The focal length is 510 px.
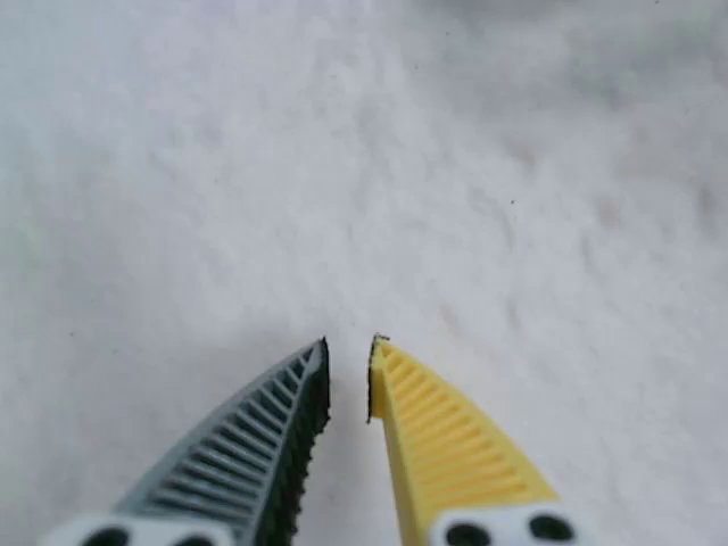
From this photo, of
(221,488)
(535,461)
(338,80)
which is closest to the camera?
(221,488)

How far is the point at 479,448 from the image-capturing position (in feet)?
0.31

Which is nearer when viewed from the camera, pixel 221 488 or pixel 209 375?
pixel 221 488

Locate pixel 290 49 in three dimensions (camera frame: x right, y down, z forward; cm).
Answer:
(-2.2, -6.8, 15.4)

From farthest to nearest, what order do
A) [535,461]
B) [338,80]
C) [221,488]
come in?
1. [338,80]
2. [535,461]
3. [221,488]

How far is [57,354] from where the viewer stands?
0.15 m

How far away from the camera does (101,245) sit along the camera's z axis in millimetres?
153

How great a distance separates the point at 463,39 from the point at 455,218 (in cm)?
5.3

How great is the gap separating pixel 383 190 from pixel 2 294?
119 millimetres

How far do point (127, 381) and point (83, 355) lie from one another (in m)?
0.02

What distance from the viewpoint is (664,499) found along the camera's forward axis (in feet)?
0.40

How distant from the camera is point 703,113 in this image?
5.23 inches

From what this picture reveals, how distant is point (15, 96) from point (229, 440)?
0.14 meters

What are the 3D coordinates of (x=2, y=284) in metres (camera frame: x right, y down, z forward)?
(-0.109, 0.003, 0.155)

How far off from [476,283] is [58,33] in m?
0.16

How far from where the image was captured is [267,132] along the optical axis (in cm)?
15.1

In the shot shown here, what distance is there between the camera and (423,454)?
3.64 inches

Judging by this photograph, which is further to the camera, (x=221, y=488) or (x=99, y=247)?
(x=99, y=247)

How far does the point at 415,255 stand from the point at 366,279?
0.01 meters

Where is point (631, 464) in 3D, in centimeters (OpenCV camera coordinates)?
(6.4, 4.5, 12.3)

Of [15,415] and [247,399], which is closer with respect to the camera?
[247,399]

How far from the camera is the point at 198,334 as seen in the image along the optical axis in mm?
144

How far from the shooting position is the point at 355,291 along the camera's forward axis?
139mm
